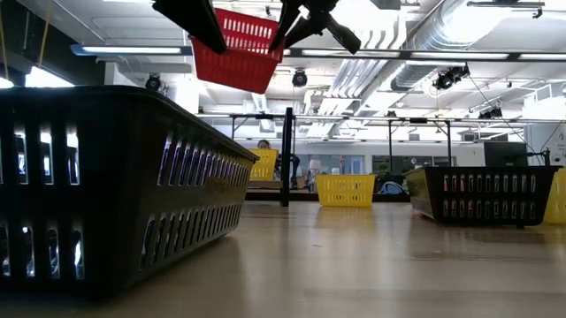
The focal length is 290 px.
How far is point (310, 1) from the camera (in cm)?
38.0
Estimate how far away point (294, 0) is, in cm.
37.5
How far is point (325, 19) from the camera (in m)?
0.407
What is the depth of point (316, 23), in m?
0.399
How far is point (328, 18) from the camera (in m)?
0.395
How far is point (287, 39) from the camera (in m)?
0.405
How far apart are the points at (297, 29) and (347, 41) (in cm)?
7.1
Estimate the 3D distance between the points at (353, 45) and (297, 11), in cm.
9.1
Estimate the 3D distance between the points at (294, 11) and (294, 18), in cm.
0.8
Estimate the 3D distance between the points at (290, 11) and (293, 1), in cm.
1.4
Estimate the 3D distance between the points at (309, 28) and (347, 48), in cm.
6.1
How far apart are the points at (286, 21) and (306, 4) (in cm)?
3.9
